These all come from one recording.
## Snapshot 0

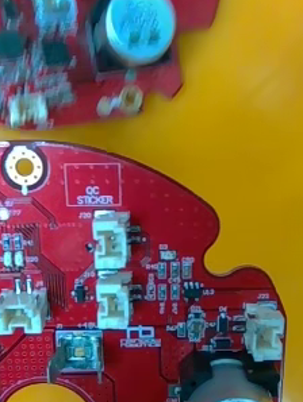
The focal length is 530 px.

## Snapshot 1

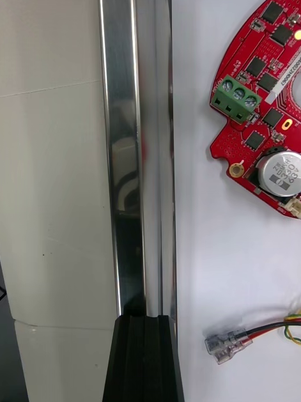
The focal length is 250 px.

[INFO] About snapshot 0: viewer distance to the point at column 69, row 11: 5 in.
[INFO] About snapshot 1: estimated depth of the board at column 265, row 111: 4 in.
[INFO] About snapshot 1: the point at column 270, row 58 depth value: 4 in.
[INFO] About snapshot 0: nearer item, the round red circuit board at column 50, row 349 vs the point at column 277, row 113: The round red circuit board at column 50, row 349.
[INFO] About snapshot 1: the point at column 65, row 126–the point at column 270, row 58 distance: 3 in.
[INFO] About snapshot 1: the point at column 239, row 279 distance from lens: 5 in.
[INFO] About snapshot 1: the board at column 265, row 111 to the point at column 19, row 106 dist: 4 in.
